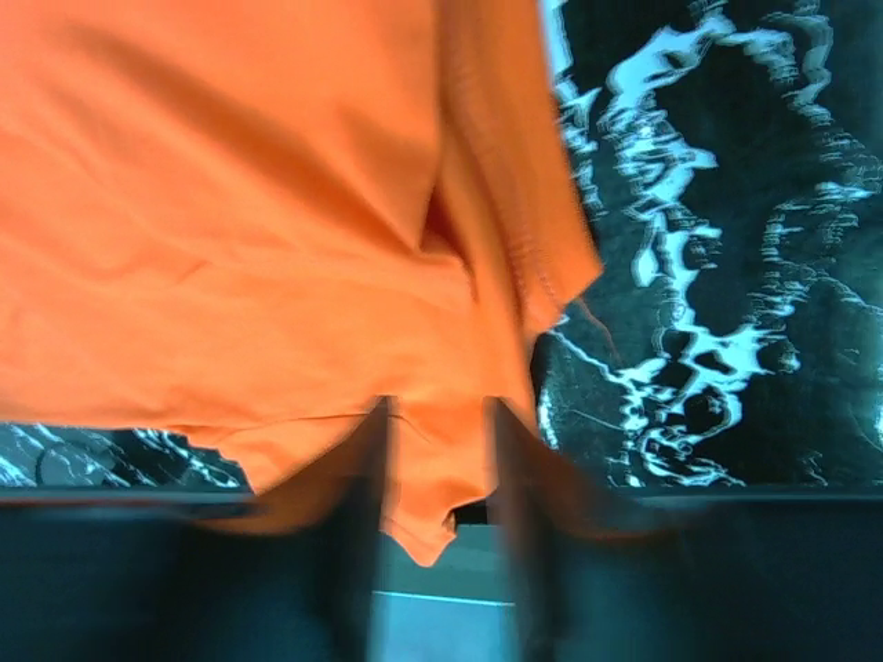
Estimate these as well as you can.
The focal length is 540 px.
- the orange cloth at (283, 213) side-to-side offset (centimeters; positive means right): -5.4
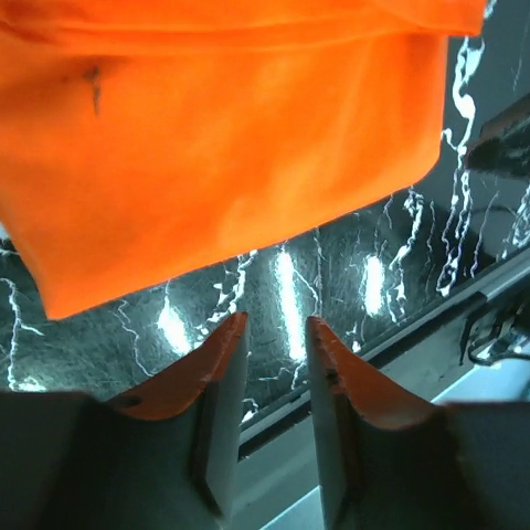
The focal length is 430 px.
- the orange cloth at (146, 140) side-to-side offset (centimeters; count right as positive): -4.6
